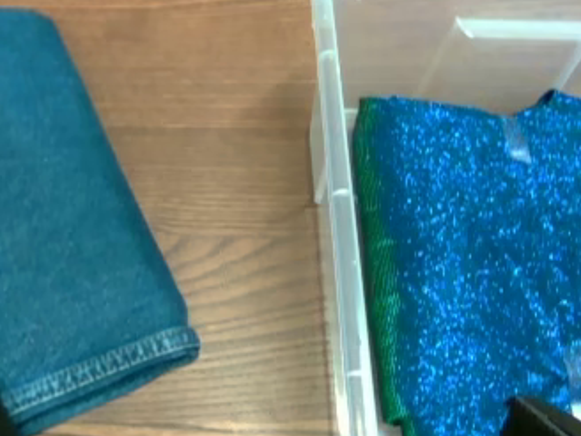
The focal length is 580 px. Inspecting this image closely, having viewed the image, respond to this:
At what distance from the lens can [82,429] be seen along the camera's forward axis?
32.8 centimetres

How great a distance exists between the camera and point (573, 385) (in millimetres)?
350

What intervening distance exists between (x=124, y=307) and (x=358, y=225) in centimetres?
16.0

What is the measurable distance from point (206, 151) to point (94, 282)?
14.5 cm

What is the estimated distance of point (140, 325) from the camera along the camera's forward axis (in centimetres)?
31.4

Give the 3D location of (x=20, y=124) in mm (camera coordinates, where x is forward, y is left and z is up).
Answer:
(346, 171, 59)

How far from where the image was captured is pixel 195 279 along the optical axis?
378 mm

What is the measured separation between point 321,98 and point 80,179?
156mm

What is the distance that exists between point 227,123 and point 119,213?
130mm

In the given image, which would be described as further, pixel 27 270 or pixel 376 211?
pixel 376 211

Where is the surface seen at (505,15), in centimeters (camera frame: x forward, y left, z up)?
(36.6, -13.0, 12.4)

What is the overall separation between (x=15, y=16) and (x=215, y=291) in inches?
9.47

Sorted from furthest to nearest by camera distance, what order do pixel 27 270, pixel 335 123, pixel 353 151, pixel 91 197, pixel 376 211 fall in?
1. pixel 353 151
2. pixel 376 211
3. pixel 91 197
4. pixel 27 270
5. pixel 335 123

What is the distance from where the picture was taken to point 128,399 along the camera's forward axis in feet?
1.112

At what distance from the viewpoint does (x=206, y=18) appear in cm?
47.8

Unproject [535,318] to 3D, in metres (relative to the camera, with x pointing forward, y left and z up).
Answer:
(0.355, -0.142, -0.059)

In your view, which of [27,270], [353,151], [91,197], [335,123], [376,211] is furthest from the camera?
[353,151]

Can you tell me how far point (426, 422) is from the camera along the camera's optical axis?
1.068 feet

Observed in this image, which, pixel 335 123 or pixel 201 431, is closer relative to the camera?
pixel 335 123

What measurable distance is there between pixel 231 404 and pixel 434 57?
0.258m

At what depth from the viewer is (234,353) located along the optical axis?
0.360 metres

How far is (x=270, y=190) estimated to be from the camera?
41.4 cm

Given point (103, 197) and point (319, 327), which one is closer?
point (103, 197)
